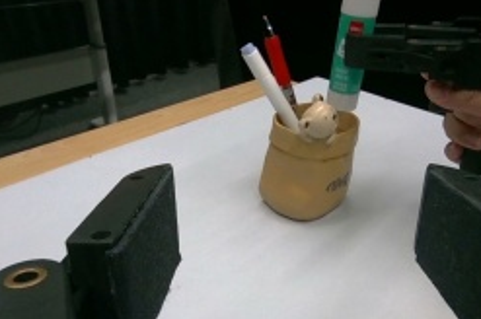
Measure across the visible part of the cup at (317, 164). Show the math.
Physical span ≈ 7.4 cm
Edges: (265, 154), (351, 171)
Span in the image = sqrt((351 - 265)^2 + (171 - 154)^2) = 88 px
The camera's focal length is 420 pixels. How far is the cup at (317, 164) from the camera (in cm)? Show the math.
Distance = focal length * physical span / span in the image = 420 * 7.4 / 88 = 35.3 cm
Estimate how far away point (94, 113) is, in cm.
215.0
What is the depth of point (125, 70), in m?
2.38
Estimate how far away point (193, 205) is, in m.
0.38
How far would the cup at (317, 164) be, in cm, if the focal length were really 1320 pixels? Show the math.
Distance = focal length * physical span / span in the image = 1320 * 7.4 / 88 = 111.0 cm
